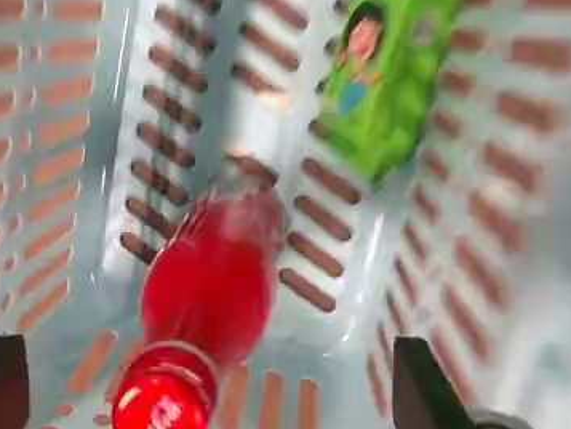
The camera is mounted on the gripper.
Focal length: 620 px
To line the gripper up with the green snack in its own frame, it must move 7.3 cm up.
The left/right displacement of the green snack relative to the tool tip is 7.2 cm right.
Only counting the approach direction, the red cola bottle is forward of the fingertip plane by 4.5 cm.
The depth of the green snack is 27.8 cm.
